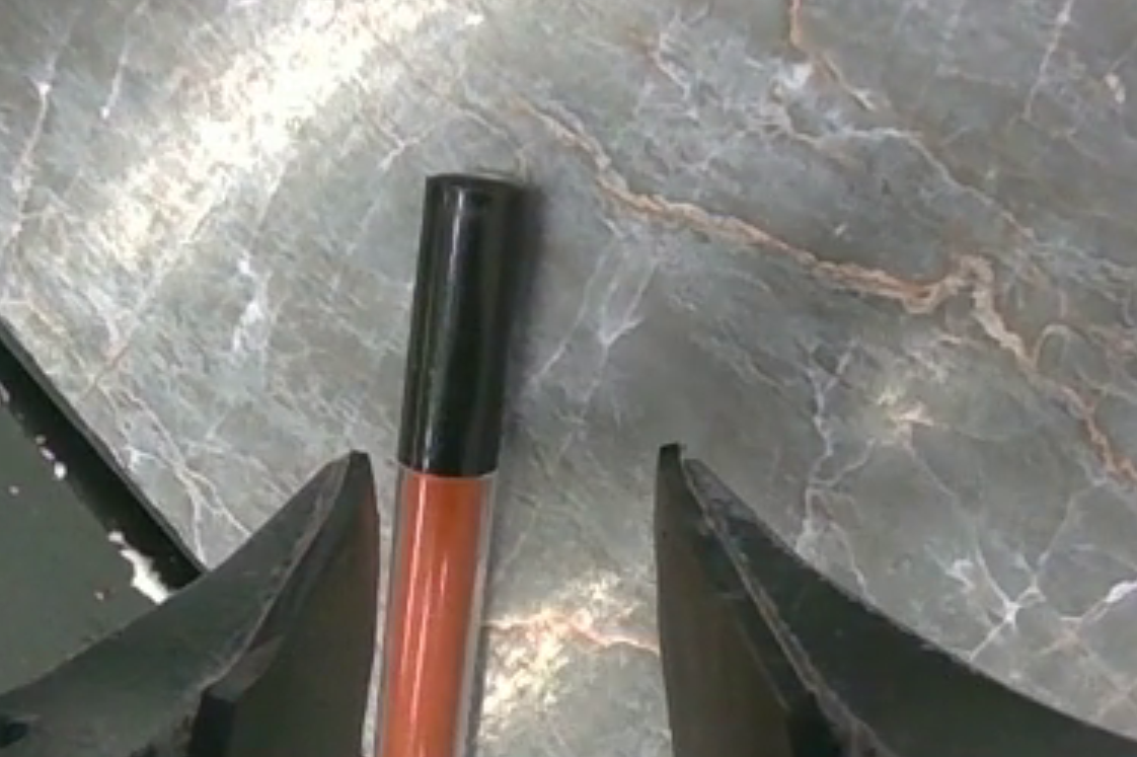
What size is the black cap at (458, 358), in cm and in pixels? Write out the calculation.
True span: about 3.9 cm
Edges: (445, 476), (480, 177)
Span in the image = sqrt((480 - 445)^2 + (476 - 177)^2) = 301 px
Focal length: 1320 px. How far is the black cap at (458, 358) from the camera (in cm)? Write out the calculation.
Depth = focal length * true span / span in the image = 1320 * 3.9 / 301 = 17.1 cm
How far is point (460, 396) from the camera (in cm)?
17.1
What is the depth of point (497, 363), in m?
0.172
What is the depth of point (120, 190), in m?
0.185
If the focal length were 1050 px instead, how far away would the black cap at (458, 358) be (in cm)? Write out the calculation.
Depth = focal length * true span / span in the image = 1050 * 3.9 / 301 = 13.6 cm
